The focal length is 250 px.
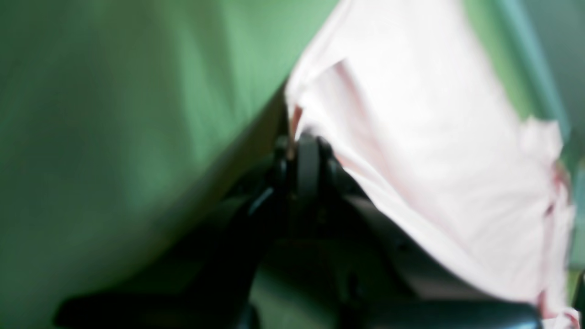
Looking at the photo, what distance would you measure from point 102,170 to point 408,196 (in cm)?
28.8

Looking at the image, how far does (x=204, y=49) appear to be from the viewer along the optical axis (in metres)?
0.192

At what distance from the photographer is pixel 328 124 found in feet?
0.778

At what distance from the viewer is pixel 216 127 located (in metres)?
0.196

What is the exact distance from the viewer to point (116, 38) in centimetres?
16.6

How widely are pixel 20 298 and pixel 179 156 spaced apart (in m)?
0.121

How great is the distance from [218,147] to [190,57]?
71mm

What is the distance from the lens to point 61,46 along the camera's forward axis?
15.3cm

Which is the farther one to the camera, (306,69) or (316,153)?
(306,69)

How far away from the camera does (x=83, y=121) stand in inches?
6.22

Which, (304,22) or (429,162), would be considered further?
(429,162)

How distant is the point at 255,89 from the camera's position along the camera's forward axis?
211mm

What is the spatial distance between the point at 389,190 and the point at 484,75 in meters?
0.264

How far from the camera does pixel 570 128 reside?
536 millimetres

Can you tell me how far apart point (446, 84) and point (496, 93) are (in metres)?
0.135

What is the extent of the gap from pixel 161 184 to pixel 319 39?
0.191 meters

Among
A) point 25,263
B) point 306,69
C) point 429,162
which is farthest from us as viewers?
point 429,162

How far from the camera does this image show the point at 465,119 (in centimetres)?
34.4

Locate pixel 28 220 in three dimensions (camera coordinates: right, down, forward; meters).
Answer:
(-0.160, 0.032, 0.145)

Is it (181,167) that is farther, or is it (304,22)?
(304,22)

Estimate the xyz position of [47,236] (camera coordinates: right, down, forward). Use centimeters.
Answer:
(-15.2, 4.2, 14.8)

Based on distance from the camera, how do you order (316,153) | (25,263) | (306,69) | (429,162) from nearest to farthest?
1. (316,153)
2. (25,263)
3. (306,69)
4. (429,162)

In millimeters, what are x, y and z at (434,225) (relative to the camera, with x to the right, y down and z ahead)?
(172, 72, 310)
